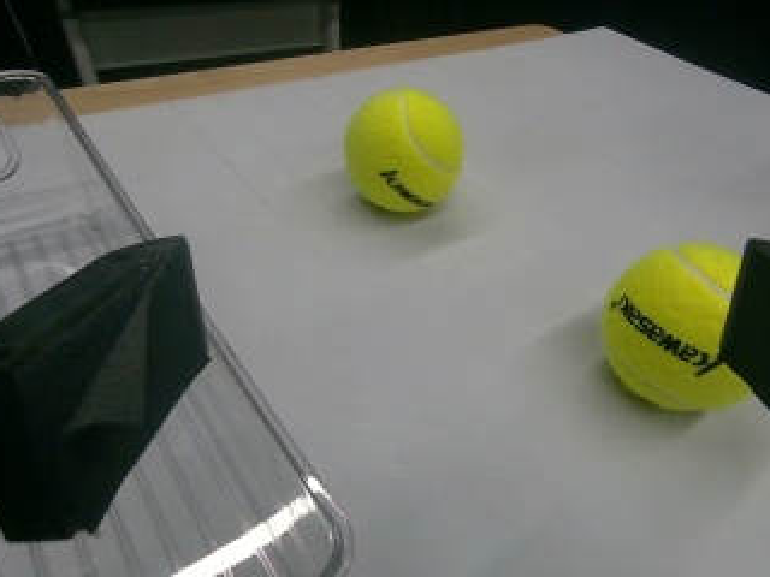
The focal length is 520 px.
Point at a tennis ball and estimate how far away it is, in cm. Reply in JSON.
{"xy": [670, 294], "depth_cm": 18.7}
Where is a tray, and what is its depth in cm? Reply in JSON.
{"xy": [222, 510], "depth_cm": 16.6}
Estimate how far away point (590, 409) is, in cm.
21.4
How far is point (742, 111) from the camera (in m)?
0.504
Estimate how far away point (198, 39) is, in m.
1.459
